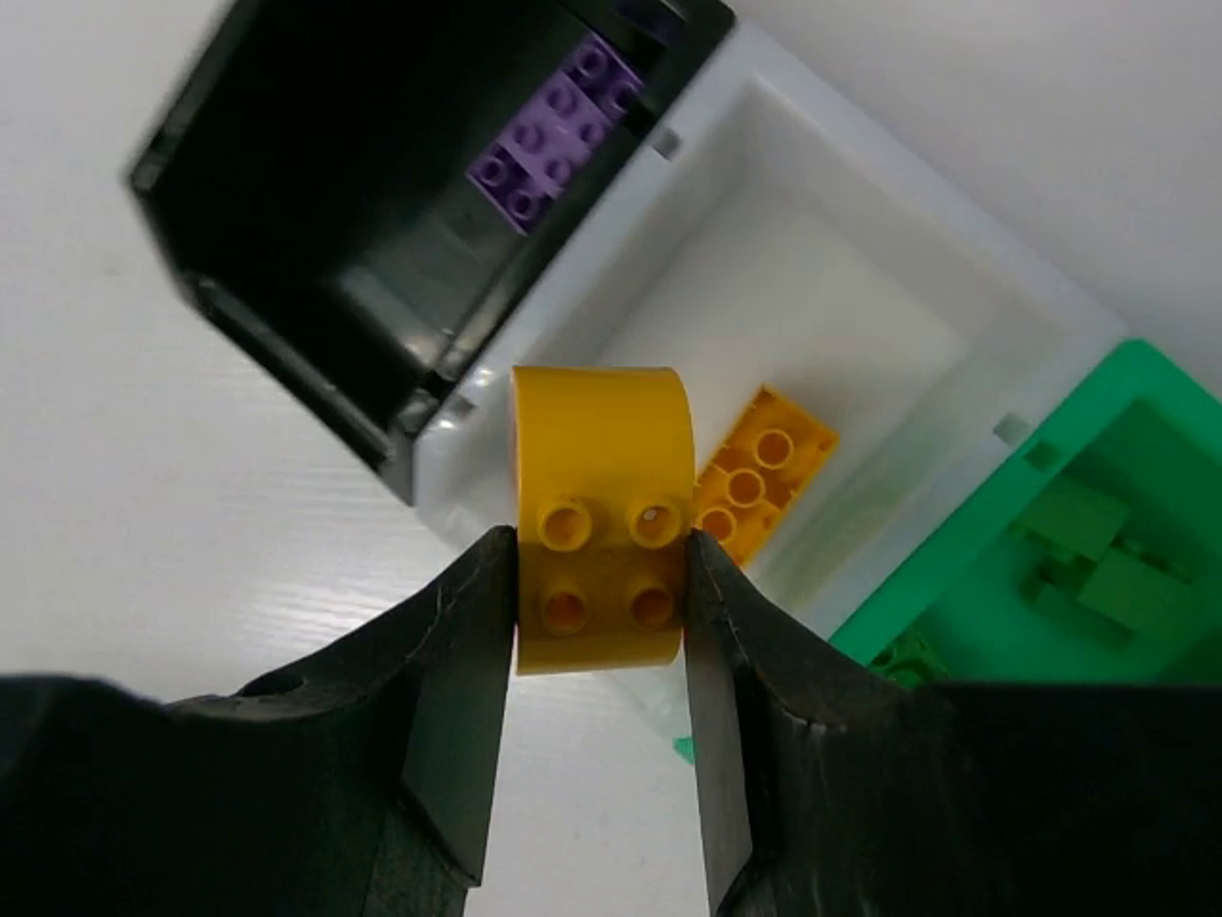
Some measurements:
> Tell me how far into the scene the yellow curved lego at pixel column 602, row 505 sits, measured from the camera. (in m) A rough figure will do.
Estimated at 0.14m.
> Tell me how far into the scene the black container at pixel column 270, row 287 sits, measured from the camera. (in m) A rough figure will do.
Estimated at 0.28m.
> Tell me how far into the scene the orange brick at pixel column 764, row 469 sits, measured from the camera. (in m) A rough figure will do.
Estimated at 0.25m.
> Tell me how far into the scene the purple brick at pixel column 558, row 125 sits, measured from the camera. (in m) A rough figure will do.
Estimated at 0.25m.
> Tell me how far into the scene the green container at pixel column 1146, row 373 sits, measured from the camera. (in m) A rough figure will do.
Estimated at 0.18m.
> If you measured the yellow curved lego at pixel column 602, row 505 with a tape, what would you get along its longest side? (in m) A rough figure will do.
My estimate is 0.06m.
